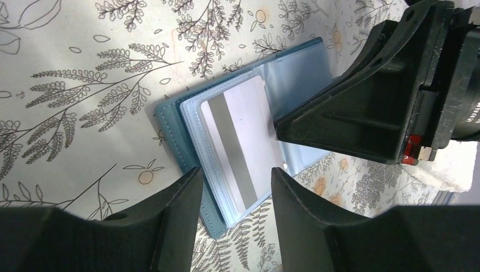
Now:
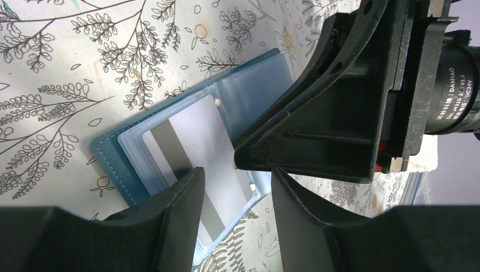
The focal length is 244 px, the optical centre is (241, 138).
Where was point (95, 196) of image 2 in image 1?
[156, 145]
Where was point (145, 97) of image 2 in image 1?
[206, 66]
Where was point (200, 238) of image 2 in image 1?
[236, 204]
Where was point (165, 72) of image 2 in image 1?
[226, 48]
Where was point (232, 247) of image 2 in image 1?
[257, 218]
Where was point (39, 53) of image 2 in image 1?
[134, 16]
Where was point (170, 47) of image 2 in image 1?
[233, 27]
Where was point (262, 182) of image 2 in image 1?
[293, 165]
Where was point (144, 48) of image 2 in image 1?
[212, 24]
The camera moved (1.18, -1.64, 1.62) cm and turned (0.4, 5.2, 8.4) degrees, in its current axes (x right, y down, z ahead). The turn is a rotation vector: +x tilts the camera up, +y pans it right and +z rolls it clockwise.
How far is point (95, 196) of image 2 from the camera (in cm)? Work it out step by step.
Match in image 1: (156, 145)
Lens distortion: small
Corrected for the turn = (156, 145) rotated by (-0.4, -5.2, -8.4) degrees = (132, 161)
Shift in x = 132 - 95 = 37 px
Pixels from centre = 132 - 241 = -109 px
Depth = (focal length * move right - pixels from centre * move ahead) / shift = (244 * 1.18 - (-109) * 1.62) / 37 = (287.92 - (-176.58)) / 37 = 464.5 / 37 = 12.6 cm
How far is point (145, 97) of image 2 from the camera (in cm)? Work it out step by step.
Match in image 1: (206, 66)
Lens distortion: small
Corrected for the turn = (206, 66) rotated by (-0.4, -5.2, -8.4) degrees = (173, 74)
Shift in x = 173 - 145 = 28 px
Pixels from centre = 173 - 241 = -68 px
Depth = (focal length * move right - pixels from centre * move ahead) / shift = (244 * 1.18 - (-68) * 1.62) / 28 = (287.92 - (-110.16)) / 28 = 398.08 / 28 = 14.2 cm
